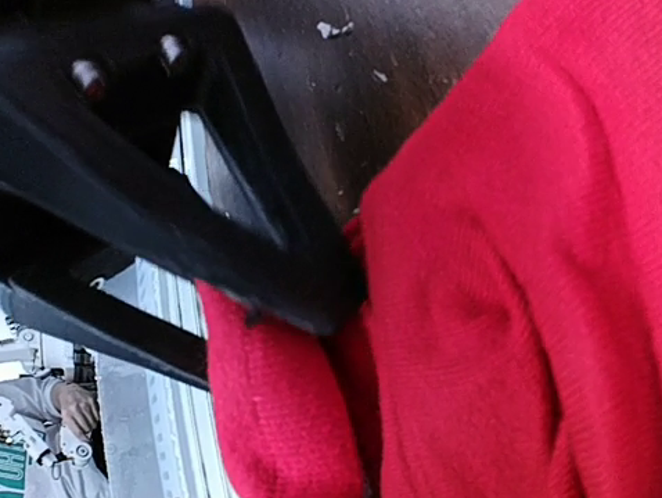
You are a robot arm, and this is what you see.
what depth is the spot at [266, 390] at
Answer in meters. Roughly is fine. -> About 0.08 m.
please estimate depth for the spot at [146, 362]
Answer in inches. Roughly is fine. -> About 4 in.
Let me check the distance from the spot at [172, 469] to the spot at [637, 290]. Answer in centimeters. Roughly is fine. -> About 23 cm.
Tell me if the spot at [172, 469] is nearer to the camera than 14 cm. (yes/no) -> No.
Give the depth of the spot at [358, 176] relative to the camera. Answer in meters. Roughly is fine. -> About 0.10 m.
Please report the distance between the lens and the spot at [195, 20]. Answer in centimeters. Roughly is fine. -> About 9 cm.
